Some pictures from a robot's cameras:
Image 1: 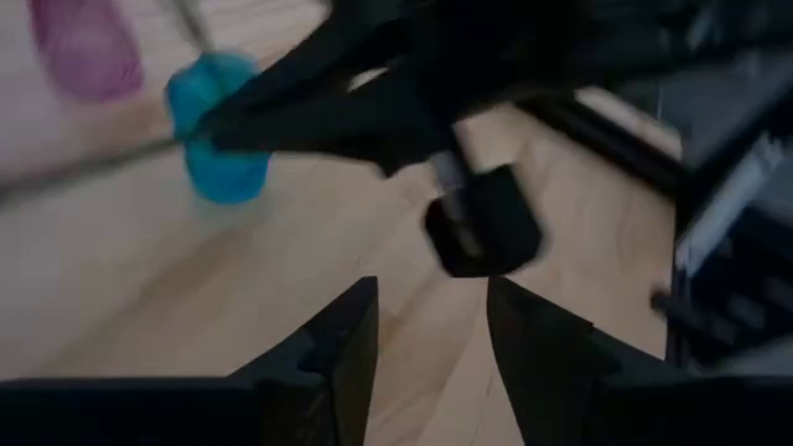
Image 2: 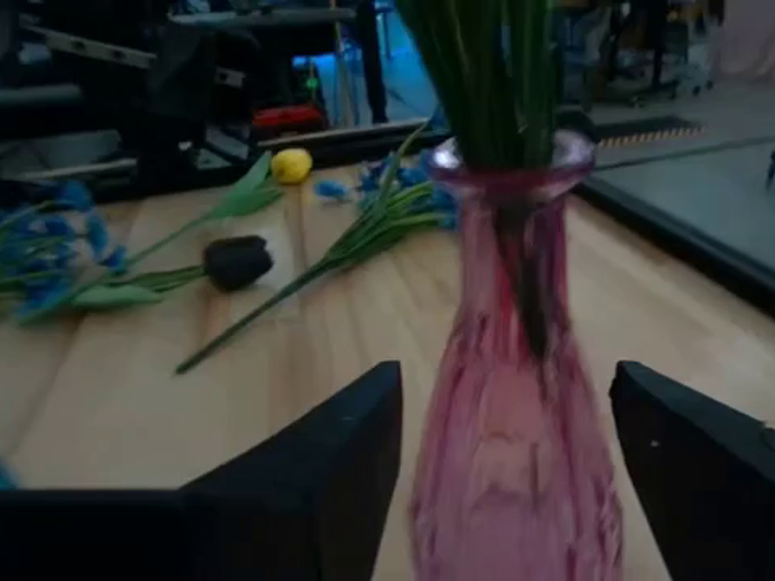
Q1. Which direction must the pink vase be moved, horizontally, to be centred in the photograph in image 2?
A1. left

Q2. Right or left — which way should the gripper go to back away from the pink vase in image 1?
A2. right

